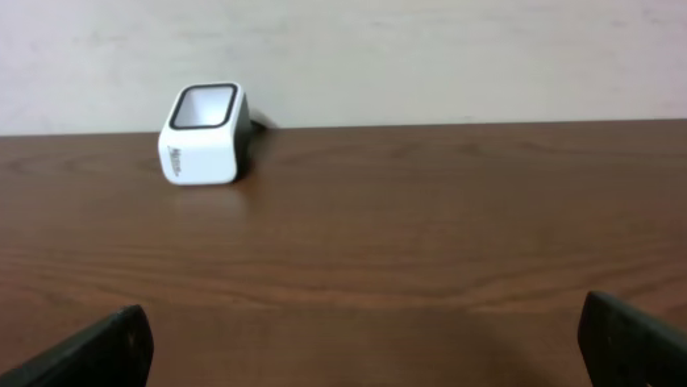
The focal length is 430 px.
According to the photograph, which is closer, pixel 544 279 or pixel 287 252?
pixel 544 279

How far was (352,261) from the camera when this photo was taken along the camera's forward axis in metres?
0.371

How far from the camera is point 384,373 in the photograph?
0.276m

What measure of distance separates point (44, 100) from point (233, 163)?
1.230ft

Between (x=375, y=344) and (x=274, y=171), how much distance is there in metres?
0.279

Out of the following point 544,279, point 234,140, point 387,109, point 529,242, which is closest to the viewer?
point 544,279

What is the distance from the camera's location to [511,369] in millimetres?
271

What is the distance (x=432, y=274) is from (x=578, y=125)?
359 mm

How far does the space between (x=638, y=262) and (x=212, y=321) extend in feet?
1.121

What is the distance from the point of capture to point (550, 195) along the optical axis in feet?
1.407

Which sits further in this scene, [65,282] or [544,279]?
[65,282]

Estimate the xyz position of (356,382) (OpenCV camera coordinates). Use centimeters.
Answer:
(0.8, 12.0, 27.3)

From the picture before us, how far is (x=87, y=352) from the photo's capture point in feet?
0.249

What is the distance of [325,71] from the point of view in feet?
1.887

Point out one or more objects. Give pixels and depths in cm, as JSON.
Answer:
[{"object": "pale wall", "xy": [466, 26], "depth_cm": 52.5}]

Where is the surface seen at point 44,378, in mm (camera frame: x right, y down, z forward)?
(-46, 28, 67)

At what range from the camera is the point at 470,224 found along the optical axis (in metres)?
0.400

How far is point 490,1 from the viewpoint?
507mm
